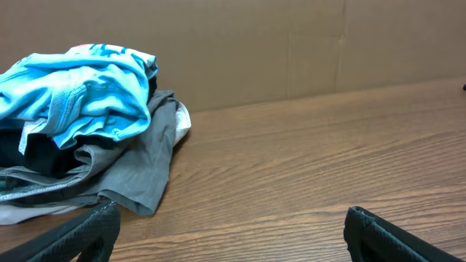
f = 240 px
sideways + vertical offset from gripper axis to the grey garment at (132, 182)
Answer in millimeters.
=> 132 mm left; 121 mm down.
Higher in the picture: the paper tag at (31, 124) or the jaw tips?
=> The paper tag at (31, 124).
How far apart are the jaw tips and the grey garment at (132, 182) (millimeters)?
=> About 250 mm.
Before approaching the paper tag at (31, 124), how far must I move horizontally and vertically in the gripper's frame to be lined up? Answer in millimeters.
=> 232 mm left; 39 mm down.
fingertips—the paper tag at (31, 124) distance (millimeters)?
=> About 292 mm.
